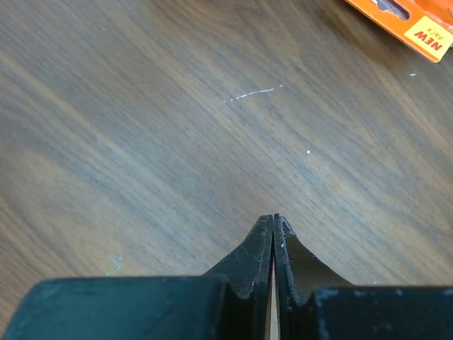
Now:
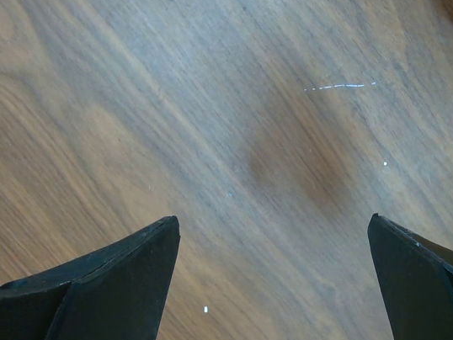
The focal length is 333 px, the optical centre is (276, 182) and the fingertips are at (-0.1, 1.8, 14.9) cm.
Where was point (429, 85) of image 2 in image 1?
[326, 79]
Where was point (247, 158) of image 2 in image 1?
[184, 173]
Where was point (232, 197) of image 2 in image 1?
[177, 213]
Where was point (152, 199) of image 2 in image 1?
[97, 233]
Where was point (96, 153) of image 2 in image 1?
[33, 198]
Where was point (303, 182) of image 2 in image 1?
[240, 183]
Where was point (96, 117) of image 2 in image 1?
[30, 163]
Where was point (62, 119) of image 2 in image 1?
out of view
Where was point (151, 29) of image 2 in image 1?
[76, 74]
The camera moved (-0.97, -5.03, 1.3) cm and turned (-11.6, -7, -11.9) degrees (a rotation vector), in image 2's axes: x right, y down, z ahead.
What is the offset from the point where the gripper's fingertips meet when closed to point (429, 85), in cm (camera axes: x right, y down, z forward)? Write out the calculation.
Same point in image 1: (326, 79)
Lens distortion: small
Without the rotation = (326, 79) rotated by (11.6, 7, 11.9) degrees = (405, 14)
Disparity in y = 14 - 85 = -71 px
Pixels from centre = 14 - 182 = -168 px
Depth = (focal length * move down - pixels from centre * move ahead) / disparity = (333 * (-5.03) - (-168) * 1.3) / (-71) = (-1674.99 - (-218.4)) / (-71) = -1456.59 / (-71) = 20.5 cm
Right of the camera = (x - centre x) * depth / focal length = (429 - 276) * 20.5 / 333 = 9.4 cm
Down from the camera = (y - centre y) * depth / focal length = (85 - 182) * 20.5 / 333 = -6.0 cm
Offset = (right, down, depth) - fingertips = (9.4, -6.0, 20.5) - (-0.1, 1.8, 14.9) = (9.5, -7.8, 5.6) cm
Is that point where the fingertips would close? no
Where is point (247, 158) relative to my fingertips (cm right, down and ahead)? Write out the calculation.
Same point in image 1: (184, 173)
Lens distortion: small
Without the rotation = (184, 173) rotated by (11.6, 7, 11.9) degrees = (235, 91)
Disparity in y = 91 - 158 = -67 px
Pixels from centre = 91 - 182 = -91 px
Depth = (focal length * move down - pixels from centre * move ahead) / disparity = (333 * (-5.03) - (-91) * 1.3) / (-67) = (-1674.99 - (-118.3)) / (-67) = -1556.69 / (-67) = 23.2 cm
Right of the camera = (x - centre x) * depth / focal length = (247 - 276) * 23.2 / 333 = -2.0 cm
Down from the camera = (y - centre y) * depth / focal length = (158 - 182) * 23.2 / 333 = -1.7 cm
Offset = (right, down, depth) - fingertips = (-2.0, -1.7, 23.2) - (-0.1, 1.8, 14.9) = (-1.9, -3.5, 8.3) cm
Is that point where the fingertips would close? no
